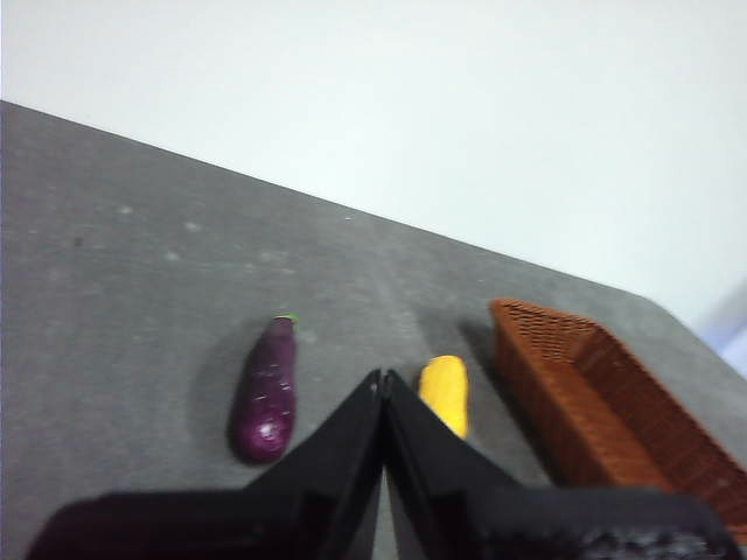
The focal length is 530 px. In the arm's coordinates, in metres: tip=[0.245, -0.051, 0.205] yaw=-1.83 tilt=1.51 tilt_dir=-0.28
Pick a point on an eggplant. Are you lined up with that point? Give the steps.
Eggplant: at (263, 414)
Going straight down, the gripper lands: below the picture
Gap right in the picture ≈ -0.013 m
Gap up in the picture ≈ 0.158 m
Picture right, in the arm's axes = (cos(yaw), sin(yaw)) = (cos(-1.83), sin(-1.83)) = (-0.256, -0.967)
Picture up, in the arm's axes = (-sin(yaw), cos(yaw)) = (0.967, -0.256)
Move = gap right * picture right + gap up * picture up = -0.013 * (-0.256, -0.967) + 0.158 * (0.967, -0.256) = (0.156, -0.028) m
Target = tip + move = (0.245, -0.051) + (0.156, -0.028) = (0.401, -0.079) m
Length of the move = sqrt(0.156^2 + (-0.028)^2) = 0.158 m
Lined up (within 0.02 m)? 0.158 >= 0.02, so no
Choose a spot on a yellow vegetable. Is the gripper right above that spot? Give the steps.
Yellow vegetable: at (441, 390)
Going straight down, the gripper lands: below the picture
Gap right in the picture ≈ 0.119 m
Gap up in the picture ≈ 0.251 m
Picture right, in the arm's axes = (cos(yaw), sin(yaw)) = (cos(-1.83), sin(-1.83)) = (-0.256, -0.967)
Picture up, in the arm's axes = (-sin(yaw), cos(yaw)) = (0.967, -0.256)
Move = gap right * picture right + gap up * picture up = 0.119 * (-0.256, -0.967) + 0.251 * (0.967, -0.256) = (0.212, -0.179) m
Target = tip + move = (0.245, -0.051) + (0.212, -0.179) = (0.457, -0.230) m
Length of the move = sqrt(0.212^2 + (-0.179)^2) = 0.277 m
Lined up (within 0.02 m)? 0.277 >= 0.02, so no
